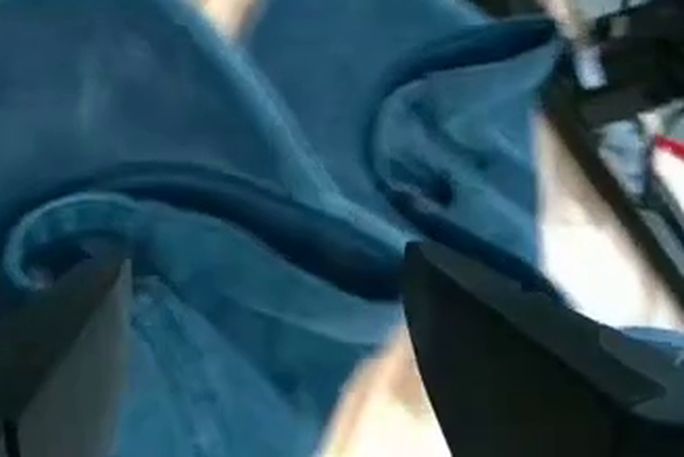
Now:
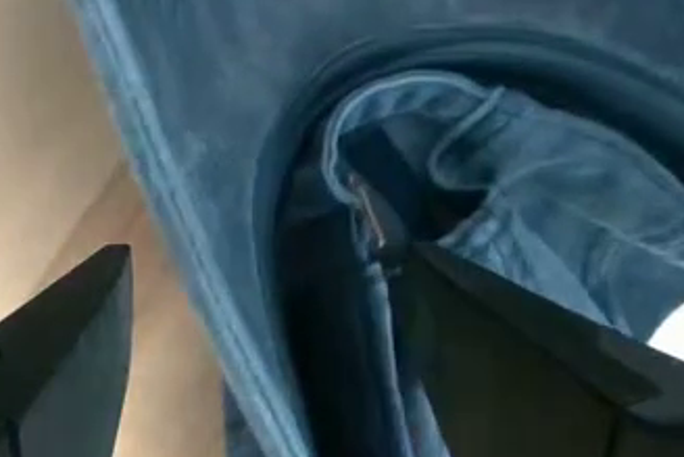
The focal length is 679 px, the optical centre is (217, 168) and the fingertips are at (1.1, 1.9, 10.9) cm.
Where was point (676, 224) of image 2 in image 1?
[286, 289]
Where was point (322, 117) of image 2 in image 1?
[11, 226]
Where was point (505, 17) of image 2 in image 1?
[155, 157]
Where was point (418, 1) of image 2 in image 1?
[90, 146]
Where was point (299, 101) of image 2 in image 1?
out of view
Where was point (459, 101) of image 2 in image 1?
[124, 213]
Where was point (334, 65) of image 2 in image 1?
[26, 192]
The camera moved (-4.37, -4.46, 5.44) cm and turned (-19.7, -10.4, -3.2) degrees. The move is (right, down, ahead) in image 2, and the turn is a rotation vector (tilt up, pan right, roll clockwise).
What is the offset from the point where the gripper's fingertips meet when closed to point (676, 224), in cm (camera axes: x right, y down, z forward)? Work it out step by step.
Match in image 1: (286, 289)
Lens distortion: small
Without the rotation = (286, 289) rotated by (19.7, 10.4, 3.2) degrees = (415, 60)
Parallax in x = 415 - 676 = -261 px
Pixels from centre = 415 - 217 = 198 px
Depth = (focal length × move right - pixels from centre × move ahead) / parallax = (679 × (-4.37) - 198 × 5.44) / (-261) = (-2967.23 - 1077.12) / (-261) = -4044.35 / (-261) = 15.5 cm
Right of the camera = (x - centre x) × depth / focal length = (676 - 217) × 15.5 / 679 = 10.5 cm
Down from the camera = (y - centre y) × depth / focal length = (224 - 168) × 15.5 / 679 = 1.3 cm
Offset = (right, down, depth) - fingertips = (10.5, 1.3, 15.5) - (1.1, 1.9, 10.9) = (9.4, -0.6, 4.6) cm
Between the fingers? no
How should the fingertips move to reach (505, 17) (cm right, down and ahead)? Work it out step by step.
Match in image 1: (155, 157)
Lens distortion: small
Without the rotation = (155, 157) rotated by (19.7, 10.4, 3.2) degrees = (287, -88)
Parallax in x = 287 - 505 = -218 px
Pixels from centre = 287 - 217 = 70 px
Depth = (focal length × move right - pixels from centre × move ahead) / parallax = (679 × (-4.37) - 70 × 5.44) / (-218) = (-2967.23 - 380.8) / (-218) = -3348.03 / (-218) = 15.4 cm
Right of the camera = (x - centre x) × depth / focal length = (505 - 217) × 15.4 / 679 = 6.5 cm
Down from the camera = (y - centre y) × depth / focal length = (17 - 168) × 15.4 / 679 = -3.4 cm
Offset = (right, down, depth) - fingertips = (6.5, -3.4, 15.4) - (1.1, 1.9, 10.9) = (5.4, -5.3, 4.5) cm
Between the fingers? no
